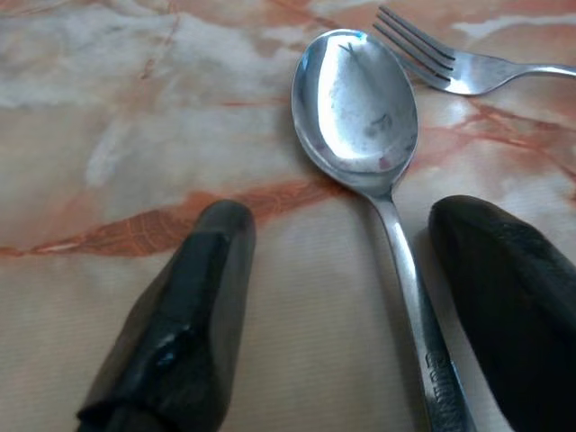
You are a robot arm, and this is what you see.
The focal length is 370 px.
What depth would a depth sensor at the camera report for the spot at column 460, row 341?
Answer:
8.5 centimeters
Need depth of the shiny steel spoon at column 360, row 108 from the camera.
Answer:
12.1 centimeters
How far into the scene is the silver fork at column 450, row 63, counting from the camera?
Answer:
13.2 centimeters
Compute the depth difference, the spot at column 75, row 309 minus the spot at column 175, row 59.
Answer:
-5.5 centimeters
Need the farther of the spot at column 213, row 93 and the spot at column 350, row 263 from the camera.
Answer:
the spot at column 213, row 93
